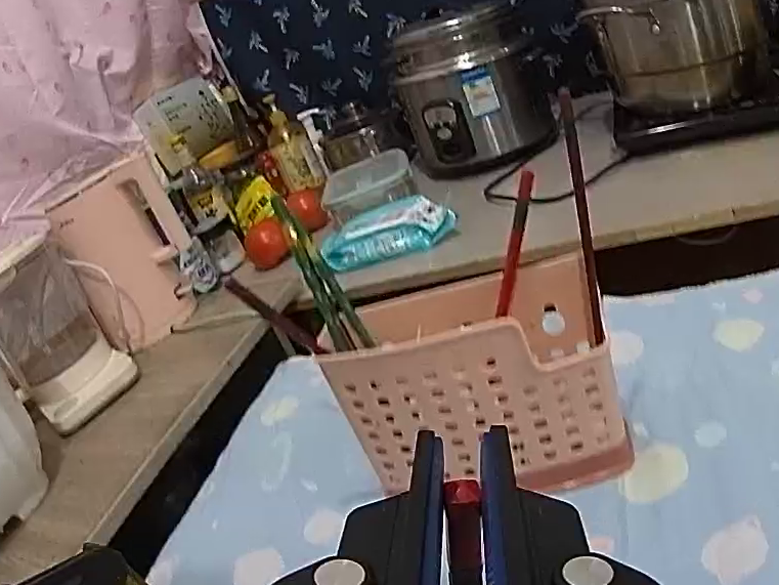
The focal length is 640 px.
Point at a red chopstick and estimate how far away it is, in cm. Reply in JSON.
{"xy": [513, 255], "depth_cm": 41.1}
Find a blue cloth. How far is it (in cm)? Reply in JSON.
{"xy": [303, 29], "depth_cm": 126.0}
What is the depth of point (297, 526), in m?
0.471
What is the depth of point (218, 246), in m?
1.033
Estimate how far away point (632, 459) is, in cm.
43.0
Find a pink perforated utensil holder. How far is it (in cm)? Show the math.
Pixel: (457, 371)
Opposite edges: (352, 425), (611, 360)
Span in the image = √((611 − 352)² + (425 − 360)²) = 267 px
Real span ≈ 17.8 cm
Distance from the camera = focal length × real span / span in the image = 640 × 17.8 / 267 = 42.7 cm
